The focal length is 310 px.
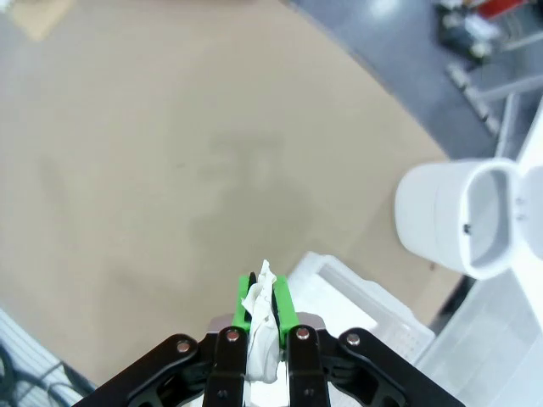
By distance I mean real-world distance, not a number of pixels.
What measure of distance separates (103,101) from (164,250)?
0.670 ft

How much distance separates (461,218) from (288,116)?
0.232 meters

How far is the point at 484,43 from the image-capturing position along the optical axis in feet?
4.171

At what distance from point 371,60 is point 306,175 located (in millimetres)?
1193

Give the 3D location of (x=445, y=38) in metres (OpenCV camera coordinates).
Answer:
(0.925, -0.917, 1.274)

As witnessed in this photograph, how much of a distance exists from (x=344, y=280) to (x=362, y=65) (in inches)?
11.53

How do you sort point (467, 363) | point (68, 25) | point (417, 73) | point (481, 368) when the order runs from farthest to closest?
1. point (417, 73)
2. point (467, 363)
3. point (481, 368)
4. point (68, 25)

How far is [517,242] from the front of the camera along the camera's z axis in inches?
11.73

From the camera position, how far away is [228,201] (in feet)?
1.209

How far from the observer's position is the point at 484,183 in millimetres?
342

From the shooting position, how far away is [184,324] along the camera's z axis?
1.232ft

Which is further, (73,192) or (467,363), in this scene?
(467,363)

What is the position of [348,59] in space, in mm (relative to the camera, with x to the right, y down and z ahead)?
(102, -203, 371)

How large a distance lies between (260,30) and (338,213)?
10.15 inches

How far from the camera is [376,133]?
1.275 feet

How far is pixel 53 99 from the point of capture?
31.6 centimetres

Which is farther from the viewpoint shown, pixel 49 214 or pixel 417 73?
pixel 417 73

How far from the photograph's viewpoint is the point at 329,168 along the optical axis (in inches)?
15.09

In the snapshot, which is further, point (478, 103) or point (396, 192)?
point (478, 103)

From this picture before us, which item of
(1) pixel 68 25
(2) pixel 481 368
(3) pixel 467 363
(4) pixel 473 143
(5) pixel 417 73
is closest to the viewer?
(1) pixel 68 25

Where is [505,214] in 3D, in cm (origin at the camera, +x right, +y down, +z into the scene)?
(30.7, 0.5, 32.5)

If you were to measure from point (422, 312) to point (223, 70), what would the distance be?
454 millimetres

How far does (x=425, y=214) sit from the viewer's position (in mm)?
326
